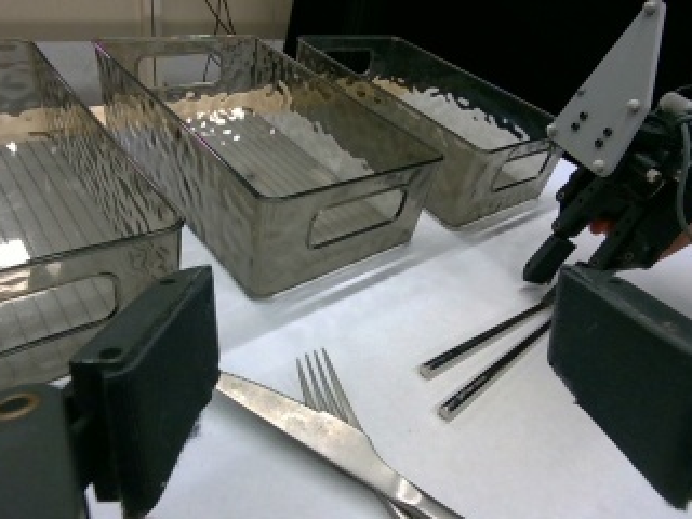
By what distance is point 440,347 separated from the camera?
11.69 inches

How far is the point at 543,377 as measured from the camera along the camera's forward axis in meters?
0.294

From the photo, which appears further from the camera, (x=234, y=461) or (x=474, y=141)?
(x=474, y=141)

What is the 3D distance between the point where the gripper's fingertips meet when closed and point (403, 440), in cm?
15.4

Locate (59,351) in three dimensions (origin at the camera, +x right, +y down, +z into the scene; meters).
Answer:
(-0.131, 0.042, 0.213)

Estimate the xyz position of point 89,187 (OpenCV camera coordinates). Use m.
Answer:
(-0.182, -0.052, 0.334)

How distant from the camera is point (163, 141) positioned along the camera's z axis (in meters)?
0.324

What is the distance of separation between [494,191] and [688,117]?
160 millimetres

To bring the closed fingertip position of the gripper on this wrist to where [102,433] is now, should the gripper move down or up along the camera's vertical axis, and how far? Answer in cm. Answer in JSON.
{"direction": "down", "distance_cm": 1.7}

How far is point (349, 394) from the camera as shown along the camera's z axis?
256 millimetres

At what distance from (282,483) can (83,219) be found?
0.223 m

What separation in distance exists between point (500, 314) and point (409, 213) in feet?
0.320

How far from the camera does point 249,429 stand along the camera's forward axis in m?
0.228

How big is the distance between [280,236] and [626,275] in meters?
0.314

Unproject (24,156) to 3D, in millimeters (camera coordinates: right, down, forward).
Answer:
(-245, -79, 357)

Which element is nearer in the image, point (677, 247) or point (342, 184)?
point (342, 184)

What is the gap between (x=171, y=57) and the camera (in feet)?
1.408

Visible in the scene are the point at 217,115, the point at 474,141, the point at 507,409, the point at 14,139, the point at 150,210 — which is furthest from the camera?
the point at 474,141

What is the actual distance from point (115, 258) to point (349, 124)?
249mm

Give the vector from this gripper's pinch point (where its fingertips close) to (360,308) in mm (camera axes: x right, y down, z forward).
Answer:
(-1, 24, 195)

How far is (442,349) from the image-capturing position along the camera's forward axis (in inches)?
11.62

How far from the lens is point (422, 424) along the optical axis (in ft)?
0.820

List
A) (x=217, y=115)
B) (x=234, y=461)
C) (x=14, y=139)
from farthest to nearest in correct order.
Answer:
1. (x=217, y=115)
2. (x=14, y=139)
3. (x=234, y=461)

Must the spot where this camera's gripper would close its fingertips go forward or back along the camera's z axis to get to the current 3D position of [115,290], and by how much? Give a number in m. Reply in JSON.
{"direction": "forward", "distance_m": 0.103}

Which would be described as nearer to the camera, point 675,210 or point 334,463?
point 334,463

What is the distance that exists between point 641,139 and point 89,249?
0.949 feet

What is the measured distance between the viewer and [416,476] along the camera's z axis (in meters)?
0.227
